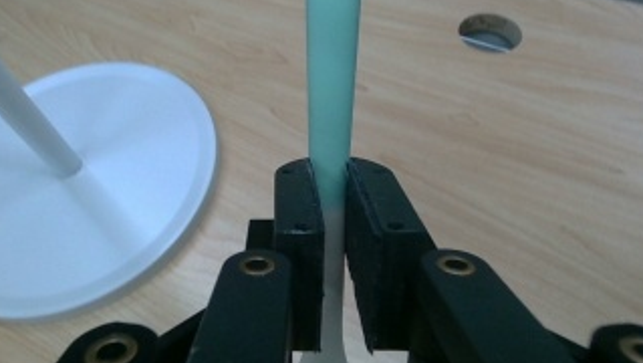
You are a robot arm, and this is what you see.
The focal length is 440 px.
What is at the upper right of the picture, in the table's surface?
A round hole
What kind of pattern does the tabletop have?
It has a light wood-grain pattern.
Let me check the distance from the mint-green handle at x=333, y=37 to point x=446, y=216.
about 8.4 inches
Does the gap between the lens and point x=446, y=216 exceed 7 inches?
yes
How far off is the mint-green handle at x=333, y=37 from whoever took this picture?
about 3.2 inches
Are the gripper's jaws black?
Yes, they are black.
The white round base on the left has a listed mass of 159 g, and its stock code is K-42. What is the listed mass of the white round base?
159 g
